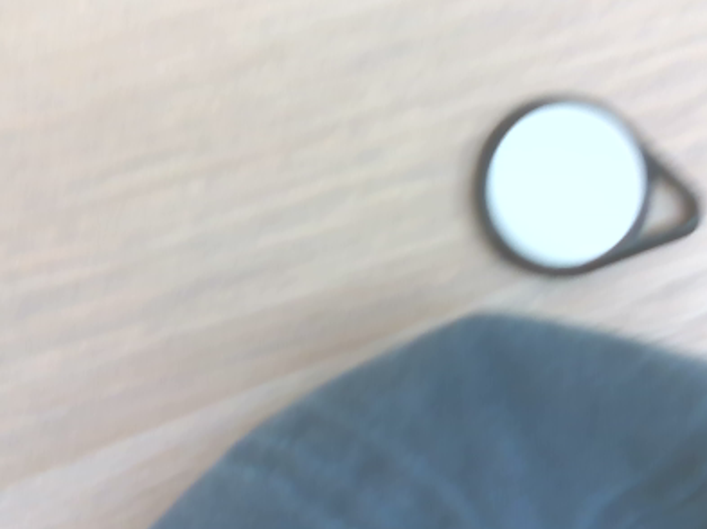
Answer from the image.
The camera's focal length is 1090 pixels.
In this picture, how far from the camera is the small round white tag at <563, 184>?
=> Around 208 millimeters.
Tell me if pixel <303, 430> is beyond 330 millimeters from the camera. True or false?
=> False.
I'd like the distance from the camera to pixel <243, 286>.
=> Around 207 millimeters.
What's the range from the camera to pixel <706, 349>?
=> Around 215 millimeters.
